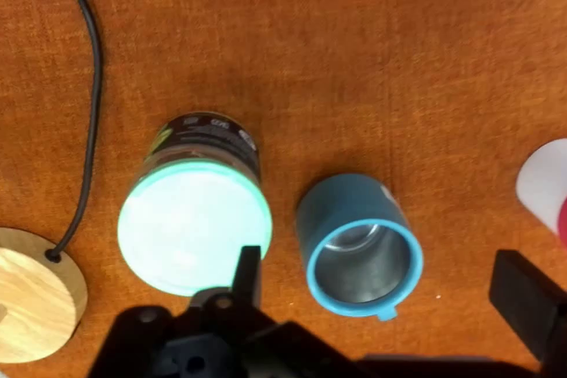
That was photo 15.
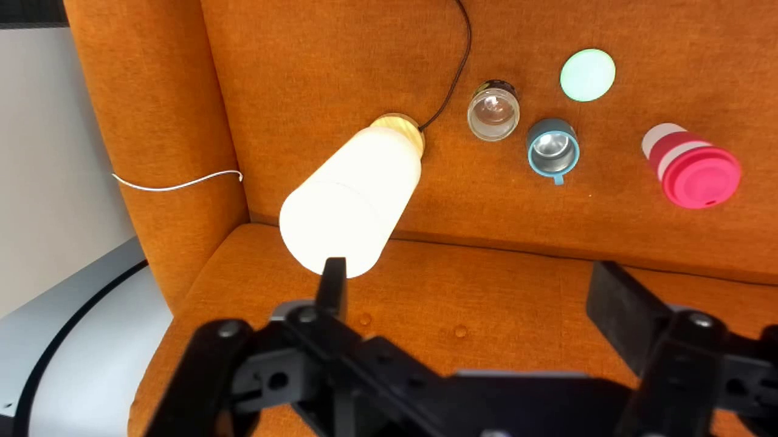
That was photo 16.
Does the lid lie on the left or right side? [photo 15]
left

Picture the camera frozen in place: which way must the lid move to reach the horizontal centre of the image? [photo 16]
left

